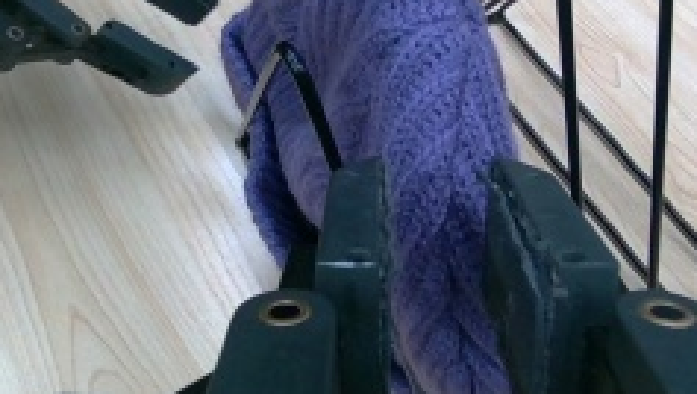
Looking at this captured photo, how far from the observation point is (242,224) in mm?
299

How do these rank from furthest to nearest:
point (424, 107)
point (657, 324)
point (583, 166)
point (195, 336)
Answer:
point (583, 166), point (195, 336), point (424, 107), point (657, 324)

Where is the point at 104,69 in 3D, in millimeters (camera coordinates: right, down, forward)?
(-95, -50, 253)

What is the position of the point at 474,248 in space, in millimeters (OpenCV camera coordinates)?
(22, 9, 110)

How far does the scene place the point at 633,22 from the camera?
1.121 ft

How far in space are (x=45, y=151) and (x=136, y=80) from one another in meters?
0.094

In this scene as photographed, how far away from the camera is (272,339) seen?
0.066 m

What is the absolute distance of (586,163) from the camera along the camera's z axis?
30.6 cm

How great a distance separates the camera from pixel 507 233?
0.086m

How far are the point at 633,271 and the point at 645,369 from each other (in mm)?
243

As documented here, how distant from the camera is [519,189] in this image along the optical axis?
91 mm

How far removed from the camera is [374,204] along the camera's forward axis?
0.088 meters

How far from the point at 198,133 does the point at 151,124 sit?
0.025 metres

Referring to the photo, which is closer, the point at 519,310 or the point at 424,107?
the point at 519,310

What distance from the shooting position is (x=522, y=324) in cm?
8.1

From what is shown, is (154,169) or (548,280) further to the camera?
(154,169)

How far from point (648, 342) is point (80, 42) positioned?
22.7 cm

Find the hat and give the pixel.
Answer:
[392, 66]
